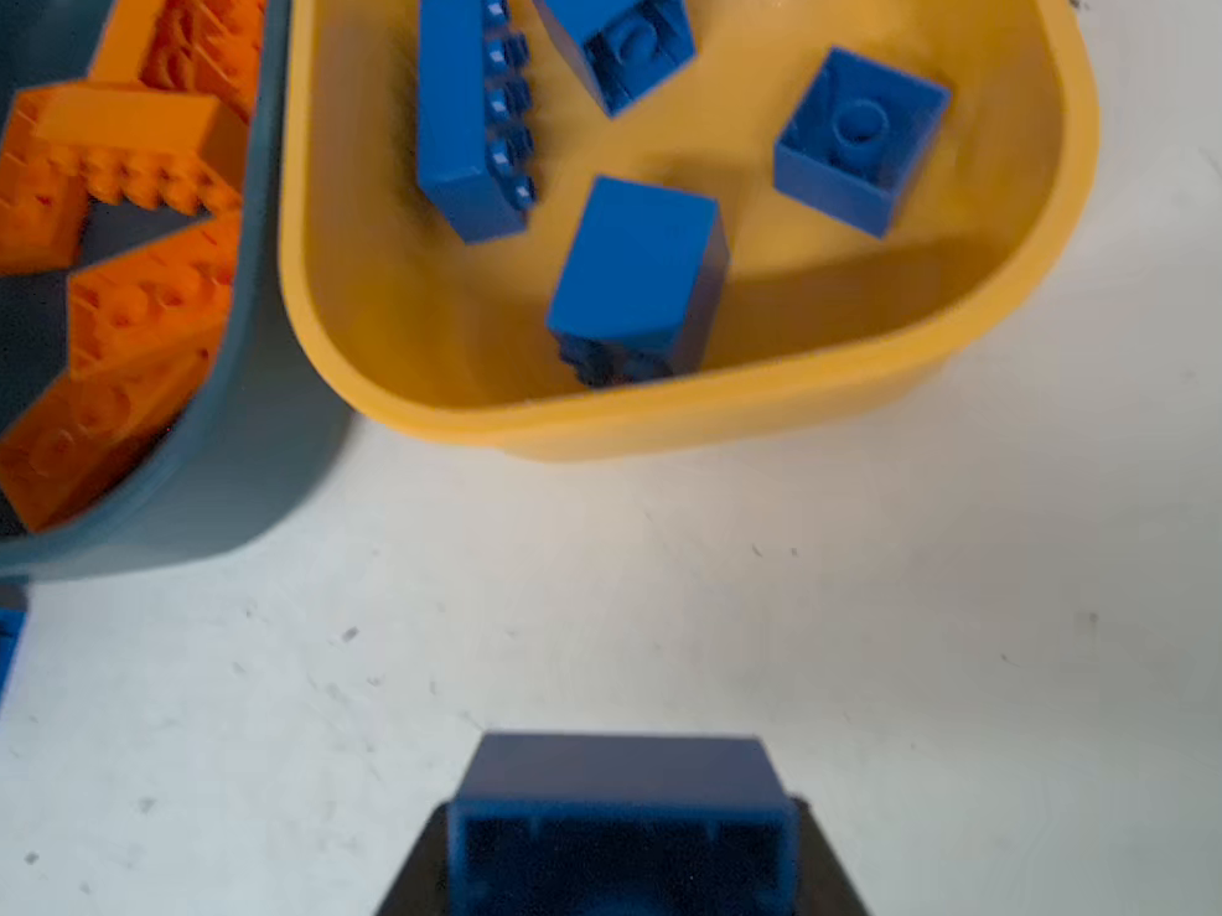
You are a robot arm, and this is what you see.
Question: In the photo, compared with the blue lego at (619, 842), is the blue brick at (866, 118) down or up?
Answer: up

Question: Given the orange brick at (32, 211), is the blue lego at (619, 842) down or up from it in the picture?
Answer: down

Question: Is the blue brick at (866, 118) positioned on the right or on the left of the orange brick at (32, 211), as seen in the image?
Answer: right

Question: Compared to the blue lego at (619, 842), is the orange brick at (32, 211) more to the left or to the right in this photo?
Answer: left

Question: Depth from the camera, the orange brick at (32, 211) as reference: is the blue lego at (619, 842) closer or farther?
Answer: closer

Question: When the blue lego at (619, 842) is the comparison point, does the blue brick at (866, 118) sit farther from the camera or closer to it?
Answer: farther

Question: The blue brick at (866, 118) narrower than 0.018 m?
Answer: no

